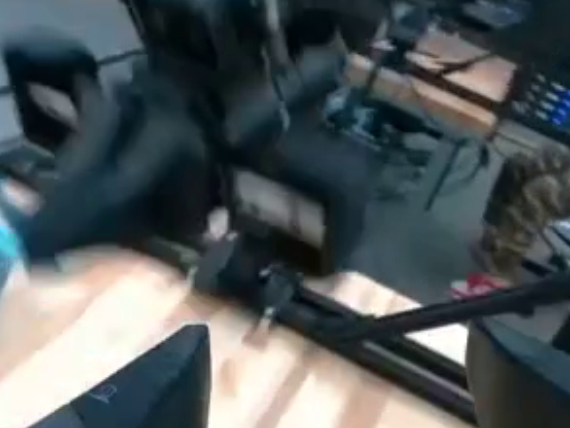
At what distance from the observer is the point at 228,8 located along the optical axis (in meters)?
0.255

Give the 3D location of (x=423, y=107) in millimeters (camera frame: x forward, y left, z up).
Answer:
(1862, -404, 309)

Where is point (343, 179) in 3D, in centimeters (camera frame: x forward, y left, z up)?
(24.5, -2.3, 1.3)

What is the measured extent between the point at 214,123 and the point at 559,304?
51.0 centimetres

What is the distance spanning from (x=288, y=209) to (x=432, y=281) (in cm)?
233.7

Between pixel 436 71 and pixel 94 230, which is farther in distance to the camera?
pixel 436 71

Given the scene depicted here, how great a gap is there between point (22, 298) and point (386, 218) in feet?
7.492

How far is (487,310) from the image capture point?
671mm

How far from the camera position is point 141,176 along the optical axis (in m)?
0.253

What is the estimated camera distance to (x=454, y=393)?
0.741m

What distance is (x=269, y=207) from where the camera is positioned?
0.882ft

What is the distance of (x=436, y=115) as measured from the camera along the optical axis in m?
1.866

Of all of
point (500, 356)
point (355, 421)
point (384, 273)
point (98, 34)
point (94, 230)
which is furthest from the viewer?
point (98, 34)

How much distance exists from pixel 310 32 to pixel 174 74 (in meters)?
0.078

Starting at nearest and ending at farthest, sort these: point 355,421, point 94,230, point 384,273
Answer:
1. point 94,230
2. point 355,421
3. point 384,273

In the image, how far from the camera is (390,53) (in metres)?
1.925

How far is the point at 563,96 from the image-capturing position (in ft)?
6.321

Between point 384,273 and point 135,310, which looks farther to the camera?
point 384,273

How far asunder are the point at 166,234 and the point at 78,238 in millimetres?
47

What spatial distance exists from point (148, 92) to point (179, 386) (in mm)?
213

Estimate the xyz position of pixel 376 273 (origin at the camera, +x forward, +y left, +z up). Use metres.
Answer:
(2.421, -0.351, -0.229)

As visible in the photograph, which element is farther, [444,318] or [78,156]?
[444,318]

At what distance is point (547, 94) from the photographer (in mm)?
1970
